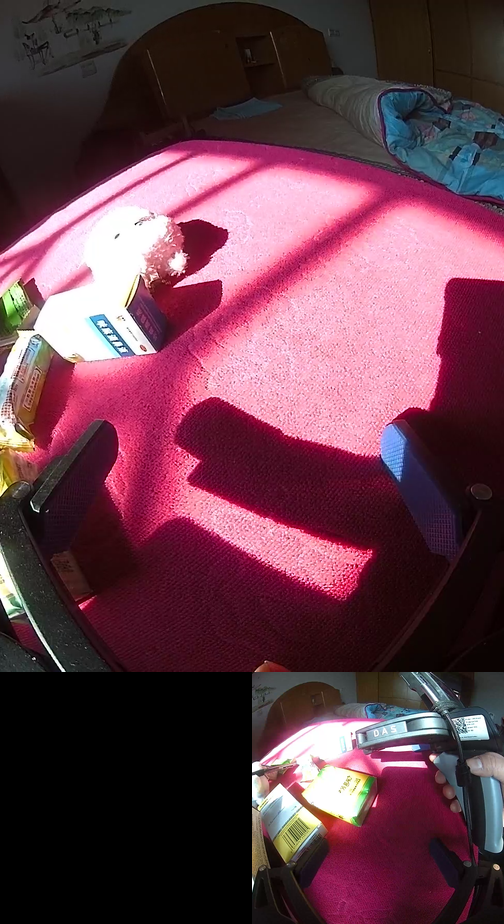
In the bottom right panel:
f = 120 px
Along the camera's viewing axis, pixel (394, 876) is 4 inches out.
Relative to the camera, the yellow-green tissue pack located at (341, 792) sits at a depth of 5 inches.
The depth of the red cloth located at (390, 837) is 5 inches.
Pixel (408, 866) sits 4 inches from the camera.
